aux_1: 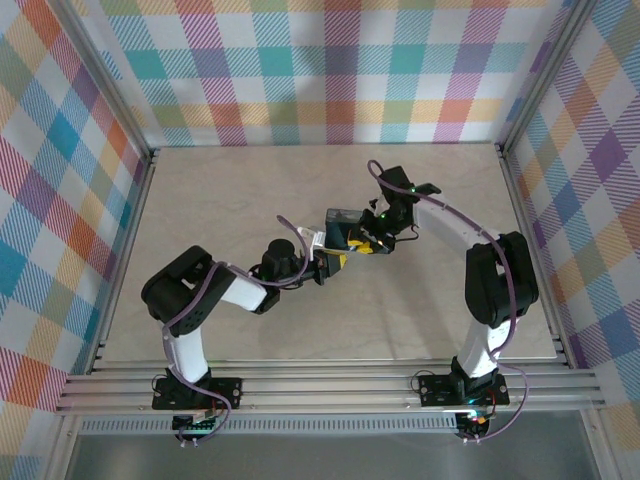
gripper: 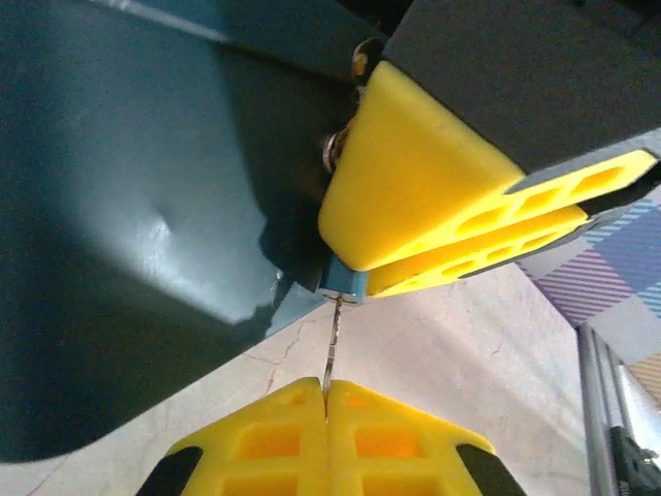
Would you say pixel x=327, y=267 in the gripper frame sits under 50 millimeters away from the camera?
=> No
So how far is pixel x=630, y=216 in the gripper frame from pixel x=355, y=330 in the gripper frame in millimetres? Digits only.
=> 490
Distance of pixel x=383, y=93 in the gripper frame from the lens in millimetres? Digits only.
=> 73
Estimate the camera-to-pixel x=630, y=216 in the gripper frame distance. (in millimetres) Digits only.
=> 536
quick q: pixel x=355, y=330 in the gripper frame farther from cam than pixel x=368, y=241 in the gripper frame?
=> Yes
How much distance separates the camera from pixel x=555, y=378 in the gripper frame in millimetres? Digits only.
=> 401
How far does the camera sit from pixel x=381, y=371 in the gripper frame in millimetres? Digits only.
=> 246
